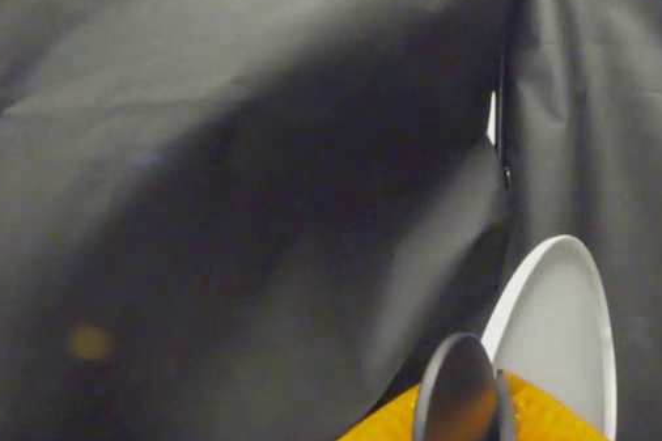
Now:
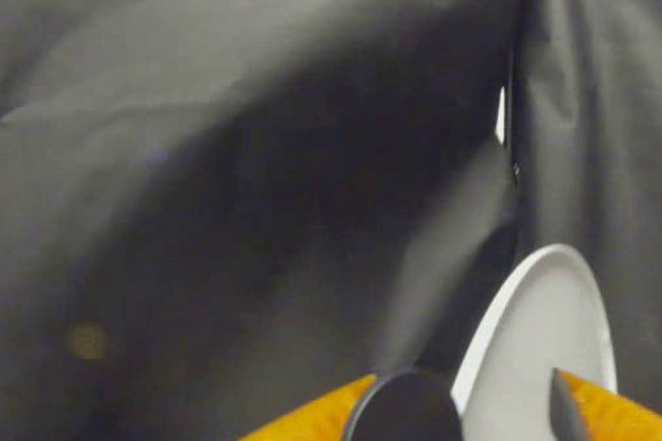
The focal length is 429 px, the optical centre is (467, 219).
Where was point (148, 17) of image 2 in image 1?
[148, 16]
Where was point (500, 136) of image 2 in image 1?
[491, 139]
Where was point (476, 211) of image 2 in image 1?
[467, 212]
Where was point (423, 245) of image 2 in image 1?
[414, 244]
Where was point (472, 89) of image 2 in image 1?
[463, 91]
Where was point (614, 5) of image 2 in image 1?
[603, 10]
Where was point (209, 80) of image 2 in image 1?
[206, 77]
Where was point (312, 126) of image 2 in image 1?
[305, 124]
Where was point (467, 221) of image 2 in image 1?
[458, 221]
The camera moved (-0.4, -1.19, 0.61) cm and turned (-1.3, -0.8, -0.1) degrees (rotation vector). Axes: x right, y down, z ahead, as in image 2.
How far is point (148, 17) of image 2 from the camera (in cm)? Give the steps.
Match in image 1: (148, 16)
Lens distortion: too large to triangulate
Depth ~ 22.1 cm
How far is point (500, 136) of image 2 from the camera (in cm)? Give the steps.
Match in image 1: (491, 139)
Lens distortion: too large to triangulate
Depth ~ 61.7 cm
